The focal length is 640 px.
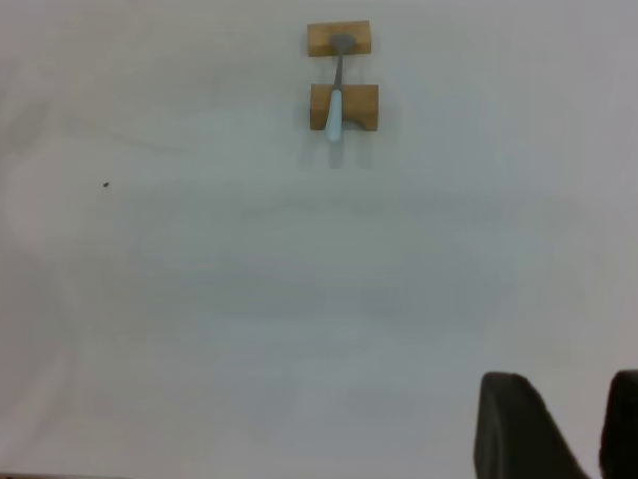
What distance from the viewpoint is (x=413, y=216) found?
0.543 meters

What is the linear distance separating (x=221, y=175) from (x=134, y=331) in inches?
6.10

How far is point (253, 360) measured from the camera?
0.485 metres

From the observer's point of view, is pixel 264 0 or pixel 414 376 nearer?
pixel 414 376

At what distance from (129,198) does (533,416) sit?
49.2 cm

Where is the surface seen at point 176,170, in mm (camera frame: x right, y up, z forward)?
(-125, 61, 565)

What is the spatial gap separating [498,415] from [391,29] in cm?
59.1

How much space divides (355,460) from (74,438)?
0.200 metres

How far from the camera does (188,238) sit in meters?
0.533

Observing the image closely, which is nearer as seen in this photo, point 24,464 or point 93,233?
point 24,464

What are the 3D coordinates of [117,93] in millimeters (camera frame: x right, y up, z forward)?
(-189, 137, 604)

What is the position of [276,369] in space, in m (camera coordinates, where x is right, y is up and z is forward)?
(-0.032, -0.098, 0.481)

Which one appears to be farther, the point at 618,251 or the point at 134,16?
the point at 134,16

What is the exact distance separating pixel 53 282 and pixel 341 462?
0.874 ft

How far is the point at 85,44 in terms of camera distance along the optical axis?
0.633 metres

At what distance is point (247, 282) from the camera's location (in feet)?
1.688

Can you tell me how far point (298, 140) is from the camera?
58.0 centimetres

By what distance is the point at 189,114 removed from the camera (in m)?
0.593

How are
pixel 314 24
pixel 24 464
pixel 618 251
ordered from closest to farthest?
1. pixel 24 464
2. pixel 618 251
3. pixel 314 24

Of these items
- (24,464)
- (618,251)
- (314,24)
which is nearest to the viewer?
(24,464)

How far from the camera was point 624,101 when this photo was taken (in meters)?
0.601

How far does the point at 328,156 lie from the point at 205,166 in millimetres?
110

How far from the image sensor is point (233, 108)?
597 mm
